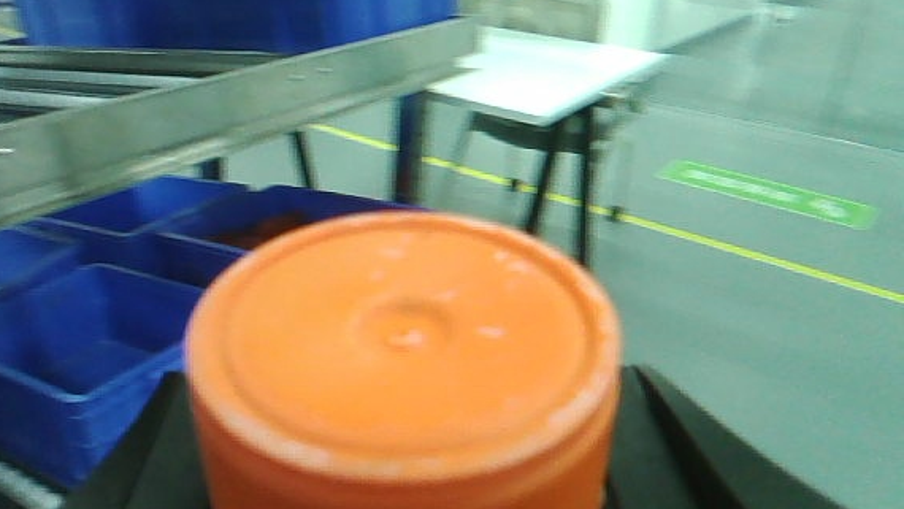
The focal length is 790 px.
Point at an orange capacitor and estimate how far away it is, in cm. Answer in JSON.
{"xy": [405, 394], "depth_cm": 7.7}
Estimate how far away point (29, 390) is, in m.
1.104
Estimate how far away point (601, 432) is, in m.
0.079
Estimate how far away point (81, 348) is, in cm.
147.7
